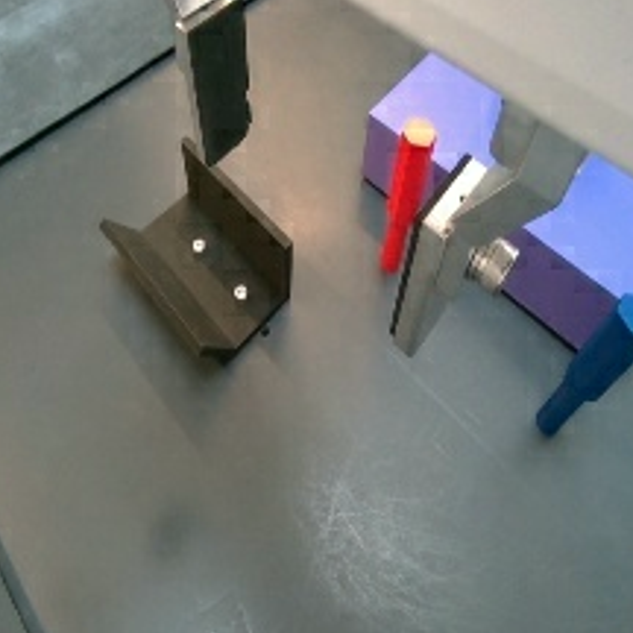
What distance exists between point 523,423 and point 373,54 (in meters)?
0.338

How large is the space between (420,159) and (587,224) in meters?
0.133

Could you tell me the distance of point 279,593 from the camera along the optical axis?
0.267 meters

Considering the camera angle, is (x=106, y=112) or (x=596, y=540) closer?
(x=596, y=540)

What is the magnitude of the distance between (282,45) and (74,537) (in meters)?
0.421

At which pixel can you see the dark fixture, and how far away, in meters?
[206,259], 0.363 meters

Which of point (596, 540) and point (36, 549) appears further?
point (596, 540)

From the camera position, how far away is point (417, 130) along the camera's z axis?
0.298 metres

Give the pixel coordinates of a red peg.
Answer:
(408, 197)

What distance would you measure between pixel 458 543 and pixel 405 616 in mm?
48

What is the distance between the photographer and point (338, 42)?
0.514m

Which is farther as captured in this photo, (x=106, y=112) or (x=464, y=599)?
(x=106, y=112)

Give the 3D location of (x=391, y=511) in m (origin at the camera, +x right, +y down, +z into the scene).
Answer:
(0.047, 0.093, 0.293)

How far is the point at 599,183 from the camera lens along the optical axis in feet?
1.167

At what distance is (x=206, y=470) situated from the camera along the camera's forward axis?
0.968 ft

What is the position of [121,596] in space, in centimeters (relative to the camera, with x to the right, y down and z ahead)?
(-11.4, 12.3, 25.9)

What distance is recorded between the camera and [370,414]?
1.052 ft

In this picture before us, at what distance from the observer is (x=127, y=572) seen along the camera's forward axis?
0.870 feet

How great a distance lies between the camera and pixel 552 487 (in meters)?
0.307
